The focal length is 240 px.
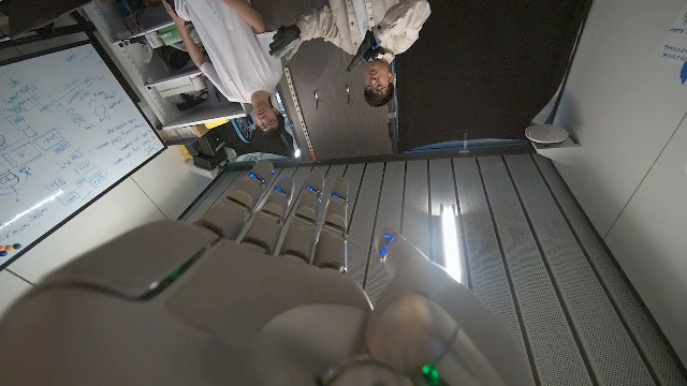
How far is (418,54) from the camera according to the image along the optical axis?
5.296 feet

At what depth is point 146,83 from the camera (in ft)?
5.896

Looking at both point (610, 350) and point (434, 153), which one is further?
point (434, 153)

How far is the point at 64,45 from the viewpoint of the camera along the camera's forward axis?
1381 mm

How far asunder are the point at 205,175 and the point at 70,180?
2.941 ft

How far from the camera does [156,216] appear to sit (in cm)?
202.4

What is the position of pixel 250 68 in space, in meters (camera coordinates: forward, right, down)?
(1.471, -0.545, -0.747)

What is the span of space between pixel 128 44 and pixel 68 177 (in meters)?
0.937

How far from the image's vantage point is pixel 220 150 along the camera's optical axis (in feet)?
7.260

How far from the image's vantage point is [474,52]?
5.059 feet

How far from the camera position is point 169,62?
1.830 m

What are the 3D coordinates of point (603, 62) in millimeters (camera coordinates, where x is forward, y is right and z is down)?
(1233, 1372, -652)

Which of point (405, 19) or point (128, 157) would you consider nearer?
point (405, 19)

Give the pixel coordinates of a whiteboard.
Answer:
(54, 139)

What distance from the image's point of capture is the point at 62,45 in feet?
4.513

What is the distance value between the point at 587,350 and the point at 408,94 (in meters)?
1.619

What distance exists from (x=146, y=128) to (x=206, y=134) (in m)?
0.398

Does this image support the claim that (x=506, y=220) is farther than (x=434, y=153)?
No
